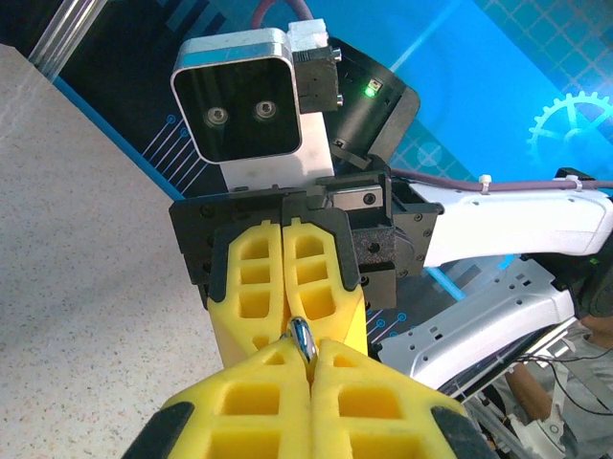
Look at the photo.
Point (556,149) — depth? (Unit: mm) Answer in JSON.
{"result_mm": 634}
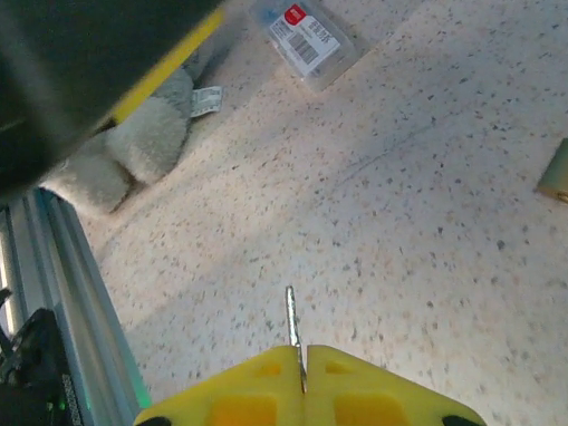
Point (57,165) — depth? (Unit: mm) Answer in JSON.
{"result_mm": 64}
